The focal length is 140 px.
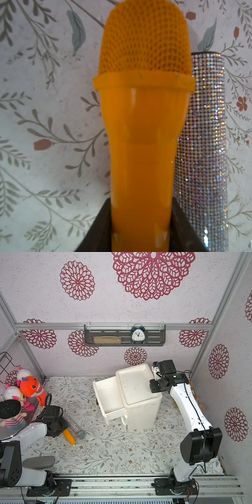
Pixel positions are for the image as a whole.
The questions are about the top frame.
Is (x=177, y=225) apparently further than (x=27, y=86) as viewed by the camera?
No

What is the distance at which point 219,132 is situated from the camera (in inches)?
3.50

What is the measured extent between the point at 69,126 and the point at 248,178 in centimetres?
18.1

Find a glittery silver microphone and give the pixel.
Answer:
(203, 153)

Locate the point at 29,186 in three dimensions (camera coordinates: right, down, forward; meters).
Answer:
(-0.064, 0.039, 0.106)

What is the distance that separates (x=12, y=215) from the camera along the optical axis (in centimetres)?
10.6

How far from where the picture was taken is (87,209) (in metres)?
0.11

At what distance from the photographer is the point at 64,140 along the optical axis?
0.11 m

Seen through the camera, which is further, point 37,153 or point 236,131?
point 236,131

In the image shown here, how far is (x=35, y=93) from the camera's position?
101 millimetres

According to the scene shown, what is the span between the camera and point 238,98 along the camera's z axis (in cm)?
12.5

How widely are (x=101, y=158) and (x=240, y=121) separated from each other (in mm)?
137

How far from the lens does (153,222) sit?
0.06 m

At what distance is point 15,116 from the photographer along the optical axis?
0.10 metres

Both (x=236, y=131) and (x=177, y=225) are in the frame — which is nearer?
(x=177, y=225)

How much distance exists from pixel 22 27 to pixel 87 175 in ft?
0.33

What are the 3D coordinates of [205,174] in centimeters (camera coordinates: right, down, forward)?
(5.4, 3.1, 9.0)

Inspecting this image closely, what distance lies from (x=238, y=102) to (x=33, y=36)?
0.571ft
